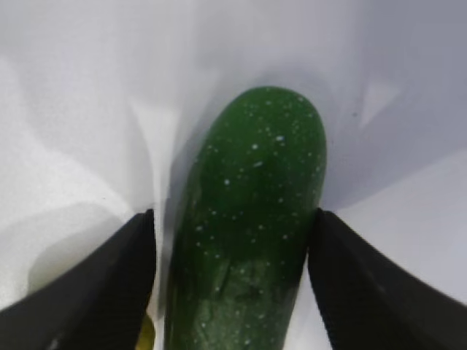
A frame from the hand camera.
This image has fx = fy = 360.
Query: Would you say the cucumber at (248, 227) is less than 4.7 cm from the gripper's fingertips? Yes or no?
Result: Yes
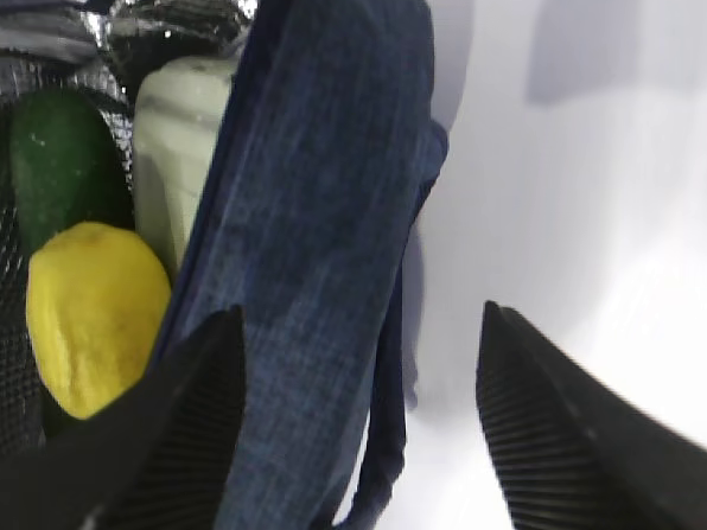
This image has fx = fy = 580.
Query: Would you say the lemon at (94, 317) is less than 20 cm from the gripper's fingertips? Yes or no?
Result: Yes
